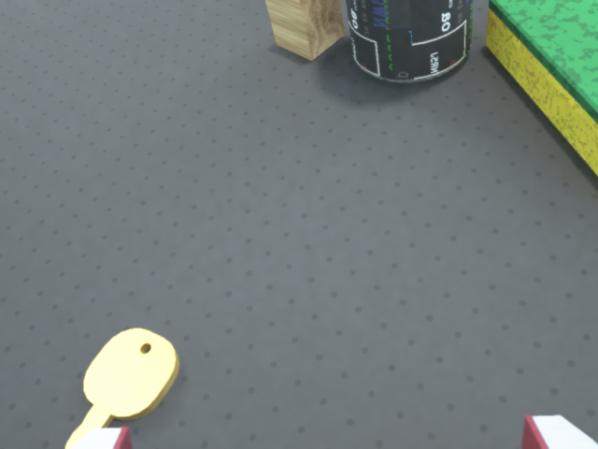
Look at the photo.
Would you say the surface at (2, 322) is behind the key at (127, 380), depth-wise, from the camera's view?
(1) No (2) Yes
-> 2
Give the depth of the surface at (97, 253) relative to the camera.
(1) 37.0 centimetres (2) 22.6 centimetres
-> 2
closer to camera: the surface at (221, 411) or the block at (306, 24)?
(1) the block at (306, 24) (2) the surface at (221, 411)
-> 2
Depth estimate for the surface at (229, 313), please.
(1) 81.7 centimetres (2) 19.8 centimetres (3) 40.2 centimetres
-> 2
